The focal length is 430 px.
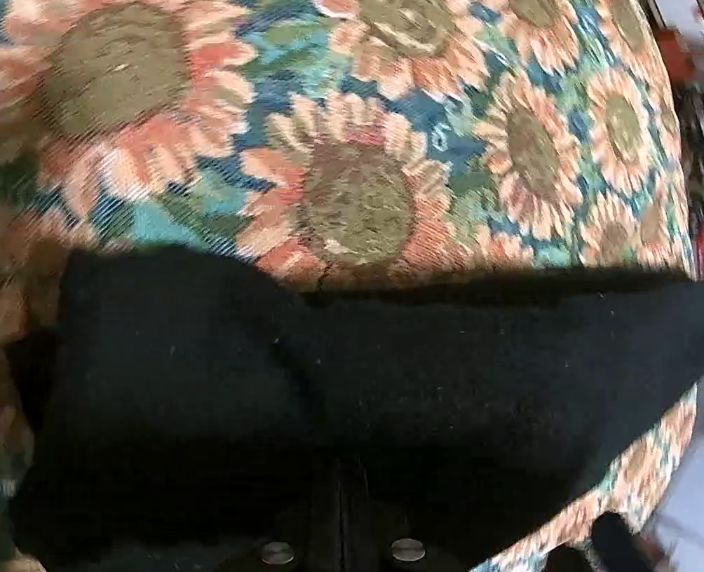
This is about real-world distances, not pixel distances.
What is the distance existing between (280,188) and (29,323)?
9.1 centimetres

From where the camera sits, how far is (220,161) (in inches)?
5.01

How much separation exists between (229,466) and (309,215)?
0.276 ft

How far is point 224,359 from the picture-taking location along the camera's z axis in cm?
11.9

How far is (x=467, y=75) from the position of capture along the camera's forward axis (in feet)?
0.554

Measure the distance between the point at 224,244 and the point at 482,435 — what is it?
0.112 m

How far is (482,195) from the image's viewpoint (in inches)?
7.09

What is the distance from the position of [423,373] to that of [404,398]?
0.035 ft

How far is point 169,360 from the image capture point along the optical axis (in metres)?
0.112

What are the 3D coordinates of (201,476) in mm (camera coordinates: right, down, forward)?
(-44, 55, 113)

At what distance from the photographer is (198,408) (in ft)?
0.374

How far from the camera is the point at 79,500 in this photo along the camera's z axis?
9.7 cm

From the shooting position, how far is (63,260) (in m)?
0.110

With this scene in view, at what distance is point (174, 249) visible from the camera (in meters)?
0.123

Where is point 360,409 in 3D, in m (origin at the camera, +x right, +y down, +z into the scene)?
(0.003, 0.039, 0.132)

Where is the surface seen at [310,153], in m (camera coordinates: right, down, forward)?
(-0.014, -0.045, 0.141)

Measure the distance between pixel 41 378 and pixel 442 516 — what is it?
146 mm

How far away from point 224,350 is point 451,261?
0.329 feet
